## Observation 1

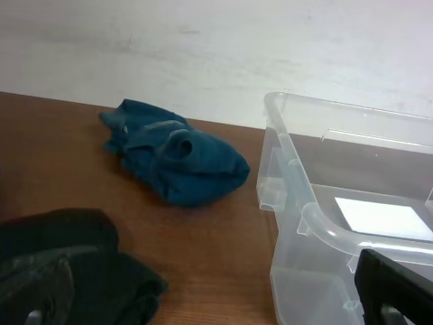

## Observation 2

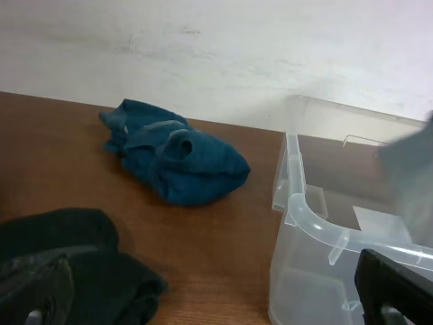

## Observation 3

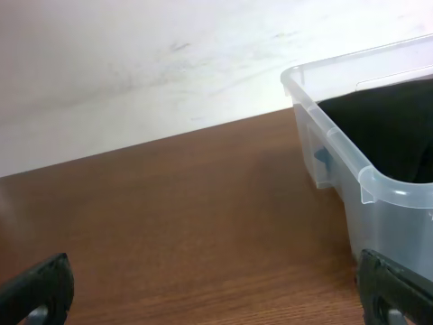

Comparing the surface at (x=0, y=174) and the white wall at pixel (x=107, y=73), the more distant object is the surface at (x=0, y=174).
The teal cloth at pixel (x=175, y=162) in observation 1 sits 14.1 inches from the camera.
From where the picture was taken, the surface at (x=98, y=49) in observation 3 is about 21.8 inches away.
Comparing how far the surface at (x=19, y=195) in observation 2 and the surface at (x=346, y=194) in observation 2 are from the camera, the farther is the surface at (x=346, y=194) in observation 2.
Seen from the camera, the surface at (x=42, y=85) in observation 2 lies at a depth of 23.6 inches.
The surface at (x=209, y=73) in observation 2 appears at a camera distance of 23.0 inches.
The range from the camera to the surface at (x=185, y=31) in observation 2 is 21.5 inches.
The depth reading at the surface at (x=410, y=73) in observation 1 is 22.7 inches.
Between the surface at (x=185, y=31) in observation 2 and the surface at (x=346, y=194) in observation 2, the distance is 15.9 inches.
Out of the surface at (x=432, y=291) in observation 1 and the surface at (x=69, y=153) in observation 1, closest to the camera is the surface at (x=432, y=291) in observation 1.
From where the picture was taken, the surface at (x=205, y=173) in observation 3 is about 18.9 inches away.
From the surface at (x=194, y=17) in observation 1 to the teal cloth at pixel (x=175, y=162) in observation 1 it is 12.5 inches.
